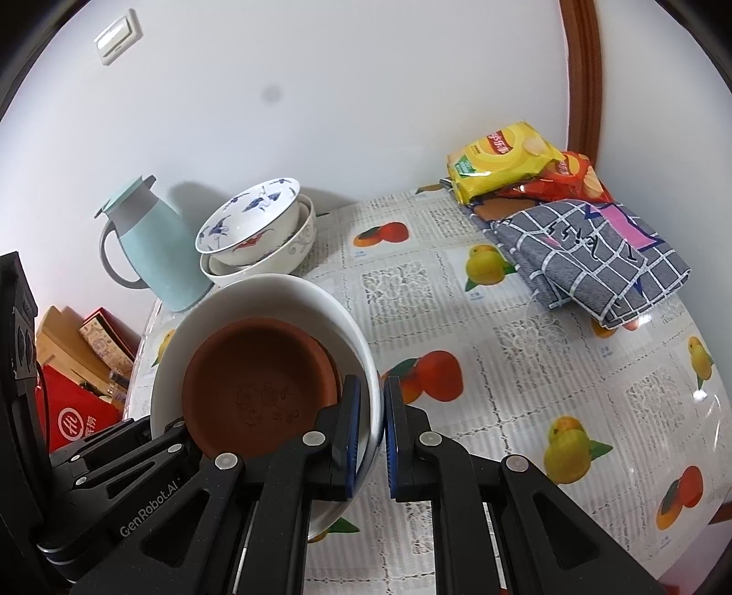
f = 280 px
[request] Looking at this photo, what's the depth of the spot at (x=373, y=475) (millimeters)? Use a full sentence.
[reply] Relative to the camera, the spot at (x=373, y=475) sits at a depth of 217 millimeters.
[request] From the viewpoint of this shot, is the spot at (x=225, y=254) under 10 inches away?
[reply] no
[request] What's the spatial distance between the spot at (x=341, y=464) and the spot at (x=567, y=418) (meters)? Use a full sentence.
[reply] The 3D distance between the spot at (x=341, y=464) and the spot at (x=567, y=418) comes to 0.237 meters.
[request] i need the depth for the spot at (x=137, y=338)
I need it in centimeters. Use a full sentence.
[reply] The spot at (x=137, y=338) lies at roughly 62.4 centimeters from the camera.
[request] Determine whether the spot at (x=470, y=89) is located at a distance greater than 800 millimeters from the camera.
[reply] no
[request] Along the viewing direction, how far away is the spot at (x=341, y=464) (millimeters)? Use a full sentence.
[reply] The camera sees the spot at (x=341, y=464) at a depth of 72 millimeters.
